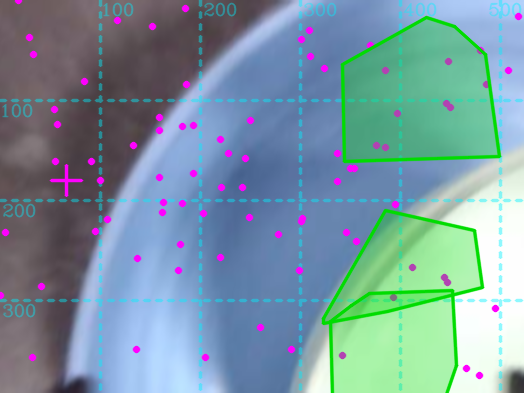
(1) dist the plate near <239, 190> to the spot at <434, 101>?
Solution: I'd say 2.0in.
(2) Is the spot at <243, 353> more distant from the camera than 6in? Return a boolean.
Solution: True
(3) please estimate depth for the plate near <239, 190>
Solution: It's roughly 6.9in from the lens.
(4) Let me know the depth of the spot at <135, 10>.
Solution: Roughly 6.9in from the viewpoint.
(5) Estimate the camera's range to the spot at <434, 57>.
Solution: It's roughly 7.1in from the lens.
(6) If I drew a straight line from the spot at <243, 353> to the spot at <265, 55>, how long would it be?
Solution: About 2.7in.
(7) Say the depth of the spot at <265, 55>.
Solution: It's 6.3in away.
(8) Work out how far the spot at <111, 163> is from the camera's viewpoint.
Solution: About 7.0in.
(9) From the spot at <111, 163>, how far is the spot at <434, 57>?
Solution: Best guess: 3.1in.
